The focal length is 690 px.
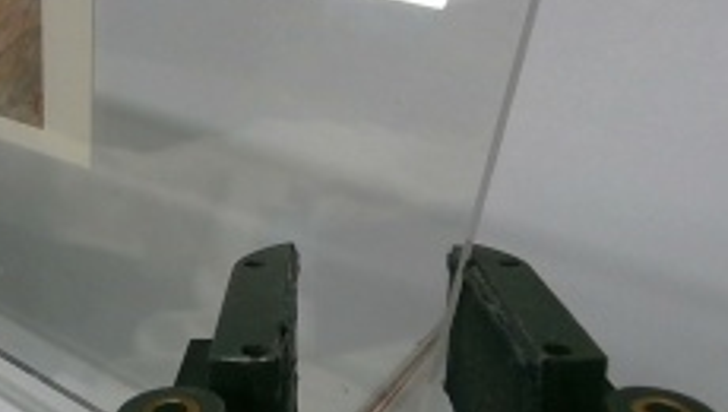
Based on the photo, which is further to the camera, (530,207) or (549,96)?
(549,96)

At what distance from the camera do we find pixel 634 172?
0.655ft

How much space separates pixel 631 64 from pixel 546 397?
18.3 centimetres

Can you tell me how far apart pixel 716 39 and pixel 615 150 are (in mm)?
63

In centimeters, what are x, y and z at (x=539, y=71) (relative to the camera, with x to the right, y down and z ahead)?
(5.7, -4.3, 23.3)

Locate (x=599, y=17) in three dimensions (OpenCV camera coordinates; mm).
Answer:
(81, -65, 249)

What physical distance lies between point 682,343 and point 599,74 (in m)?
0.099

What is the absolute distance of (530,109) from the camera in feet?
0.724

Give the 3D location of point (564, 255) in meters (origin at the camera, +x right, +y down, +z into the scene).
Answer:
(0.052, 0.013, 0.183)

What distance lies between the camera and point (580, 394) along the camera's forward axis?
7.4 cm

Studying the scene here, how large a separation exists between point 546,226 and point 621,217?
0.066 ft

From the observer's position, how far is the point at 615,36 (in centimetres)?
24.1

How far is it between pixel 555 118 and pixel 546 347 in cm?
15.3

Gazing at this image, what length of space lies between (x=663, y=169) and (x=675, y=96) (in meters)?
0.032

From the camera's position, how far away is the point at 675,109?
215mm

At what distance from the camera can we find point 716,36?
23.6cm

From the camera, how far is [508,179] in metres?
0.202

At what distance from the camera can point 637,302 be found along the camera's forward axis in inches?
6.74

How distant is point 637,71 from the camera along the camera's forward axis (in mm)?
228
